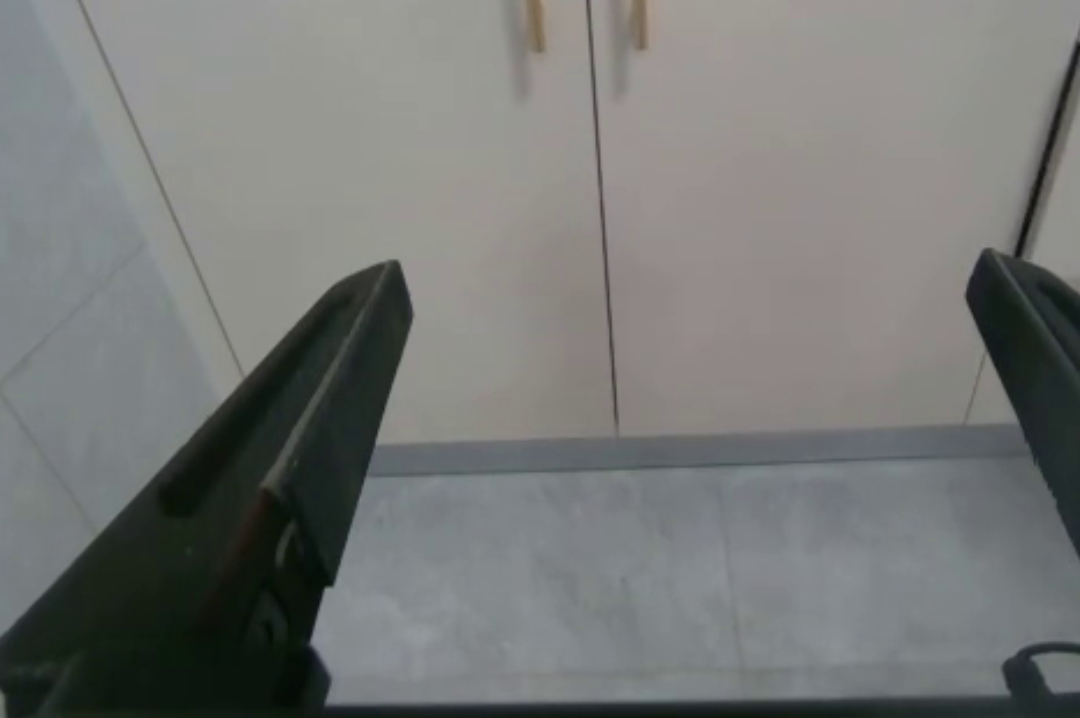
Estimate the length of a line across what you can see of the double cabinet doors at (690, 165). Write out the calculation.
Physical span ~ 82.2 cm
Opposite edges: (156, 165), (1037, 165)
Span in the image = 1037 - 156 = 881 px
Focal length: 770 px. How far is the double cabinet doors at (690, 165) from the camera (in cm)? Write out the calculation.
Distance from the camera = focal length * physical span / span in the image = 770 * 82.2 / 881 = 71.8 cm
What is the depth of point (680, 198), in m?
0.736
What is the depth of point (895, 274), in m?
0.804
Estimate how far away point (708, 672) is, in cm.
83.9
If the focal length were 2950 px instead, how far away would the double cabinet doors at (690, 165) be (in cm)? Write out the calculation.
Distance from the camera = focal length * physical span / span in the image = 2950 * 82.2 / 881 = 275.2 cm
